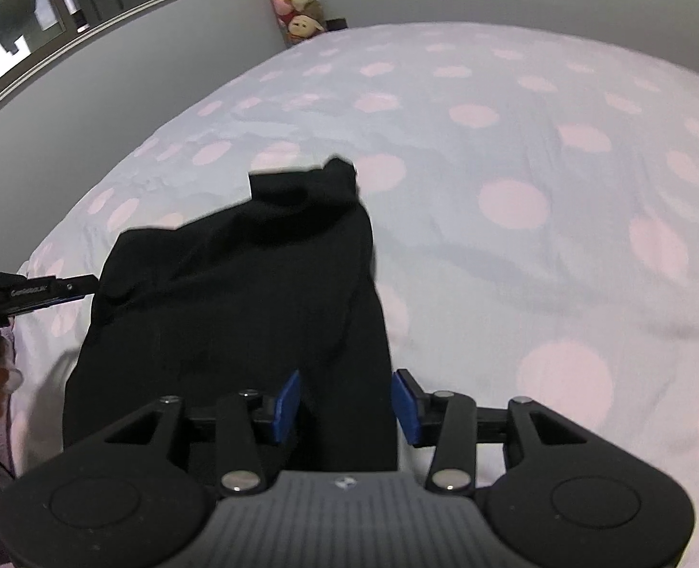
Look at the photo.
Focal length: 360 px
i need the depth for the spot at pixel (x=505, y=193)
[A] 61 centimeters [B] 43 centimeters [C] 31 centimeters
[C] 31 centimeters
i need the depth for the spot at pixel (x=341, y=448)
[A] 19 centimeters [B] 52 centimeters [C] 11 centimeters [D] 31 centimeters
[A] 19 centimeters
i need the depth for the spot at pixel (x=347, y=217)
[A] 30 centimeters [B] 14 centimeters
[A] 30 centimeters
